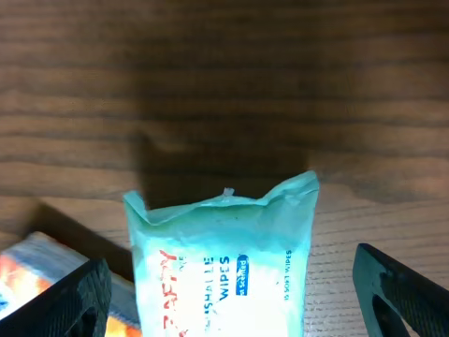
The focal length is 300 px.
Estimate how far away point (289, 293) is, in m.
0.117
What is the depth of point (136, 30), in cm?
13.4
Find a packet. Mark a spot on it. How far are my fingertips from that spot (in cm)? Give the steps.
Where the fingertips would meet: at (222, 278), depth ≈ 9.5 cm
Packet: at (220, 247), depth ≈ 11.2 cm
Ahead = object depth − fingertip depth = 11.2 − 9.5 = 1.7 cm
Right of the fingertips ≈ -0.1 cm
Down from the fingertips ≈ -0.5 cm
Total distance = √(ahead² + right² + down²) = √(1.7² + (-0.1)² + (-0.5)²) = 1.8 cm
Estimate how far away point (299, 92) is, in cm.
13.4
